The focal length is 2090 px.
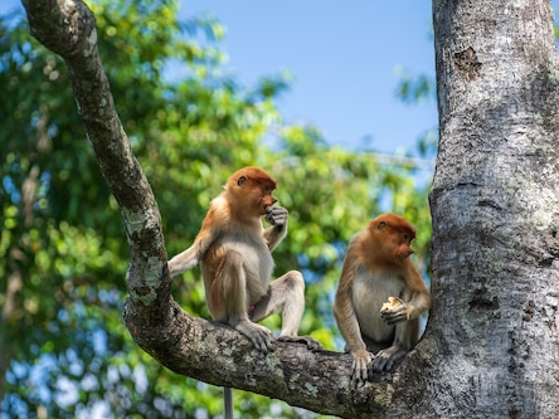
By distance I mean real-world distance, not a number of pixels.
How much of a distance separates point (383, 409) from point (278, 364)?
0.37m

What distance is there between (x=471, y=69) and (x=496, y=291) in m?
0.90

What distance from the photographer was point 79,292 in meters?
18.7

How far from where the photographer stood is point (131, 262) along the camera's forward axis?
18.9 ft

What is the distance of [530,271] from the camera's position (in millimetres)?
5681

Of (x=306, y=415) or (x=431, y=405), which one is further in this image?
(x=306, y=415)

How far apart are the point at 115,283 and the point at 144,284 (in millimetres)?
11686

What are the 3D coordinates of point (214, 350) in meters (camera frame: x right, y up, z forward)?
(-0.19, -0.42, 6.19)

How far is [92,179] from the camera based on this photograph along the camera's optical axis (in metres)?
15.5

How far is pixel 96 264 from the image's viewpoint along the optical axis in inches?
723

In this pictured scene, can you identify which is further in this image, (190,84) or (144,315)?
(190,84)

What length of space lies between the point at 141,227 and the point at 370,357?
1044mm

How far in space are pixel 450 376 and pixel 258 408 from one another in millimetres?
12481

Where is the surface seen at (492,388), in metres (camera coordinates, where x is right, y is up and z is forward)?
(0.56, -0.47, 5.49)

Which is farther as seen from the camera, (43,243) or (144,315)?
(43,243)

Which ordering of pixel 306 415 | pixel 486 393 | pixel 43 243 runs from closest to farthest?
pixel 486 393 → pixel 43 243 → pixel 306 415

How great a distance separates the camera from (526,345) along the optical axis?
218 inches

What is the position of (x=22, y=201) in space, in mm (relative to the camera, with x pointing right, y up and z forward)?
(-1966, 58, 15975)

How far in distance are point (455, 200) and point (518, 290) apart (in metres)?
0.44

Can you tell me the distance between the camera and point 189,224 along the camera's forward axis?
1551cm

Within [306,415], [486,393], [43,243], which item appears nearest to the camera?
[486,393]

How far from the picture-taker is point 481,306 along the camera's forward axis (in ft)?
18.7

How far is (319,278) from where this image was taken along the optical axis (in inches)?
739
